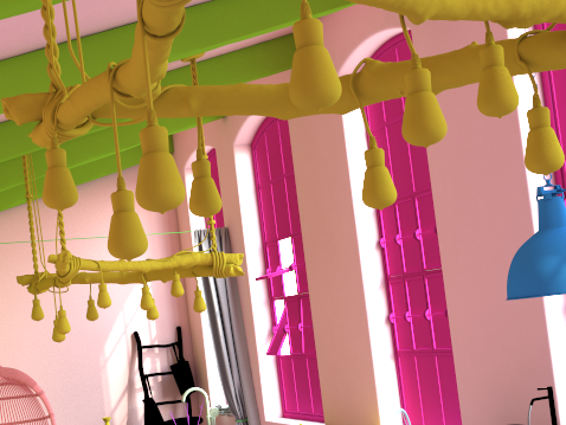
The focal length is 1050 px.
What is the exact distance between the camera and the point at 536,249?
477 cm

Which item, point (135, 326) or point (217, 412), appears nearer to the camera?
point (217, 412)

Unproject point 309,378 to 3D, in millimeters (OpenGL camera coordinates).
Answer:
(254, -1577, -9934)

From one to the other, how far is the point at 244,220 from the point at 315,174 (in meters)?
1.96

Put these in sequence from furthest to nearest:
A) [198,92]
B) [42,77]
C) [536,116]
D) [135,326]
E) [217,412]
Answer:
1. [135,326]
2. [217,412]
3. [42,77]
4. [198,92]
5. [536,116]

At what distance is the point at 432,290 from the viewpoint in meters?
7.66

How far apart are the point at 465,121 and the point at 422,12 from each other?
4436 mm

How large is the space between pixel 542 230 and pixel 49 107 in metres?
2.62

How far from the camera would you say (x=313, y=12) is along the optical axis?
6803 millimetres

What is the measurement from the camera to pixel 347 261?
8.46 metres

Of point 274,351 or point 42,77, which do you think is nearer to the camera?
point 42,77

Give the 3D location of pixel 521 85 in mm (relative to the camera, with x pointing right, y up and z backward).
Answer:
(1406, 745, -6217)

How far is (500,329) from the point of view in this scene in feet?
21.3

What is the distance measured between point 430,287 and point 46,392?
19.4 ft

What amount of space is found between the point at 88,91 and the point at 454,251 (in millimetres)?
4487

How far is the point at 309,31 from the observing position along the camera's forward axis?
2.02 meters

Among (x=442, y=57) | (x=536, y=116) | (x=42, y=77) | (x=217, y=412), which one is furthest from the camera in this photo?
(x=217, y=412)

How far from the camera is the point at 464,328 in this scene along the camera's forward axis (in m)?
6.89

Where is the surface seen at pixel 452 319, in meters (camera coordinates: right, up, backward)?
(1.14, -0.71, -7.02)

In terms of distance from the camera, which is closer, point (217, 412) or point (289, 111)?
point (289, 111)

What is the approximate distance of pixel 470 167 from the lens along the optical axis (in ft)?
21.9

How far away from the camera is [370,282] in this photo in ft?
27.1

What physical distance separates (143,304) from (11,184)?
2892 millimetres
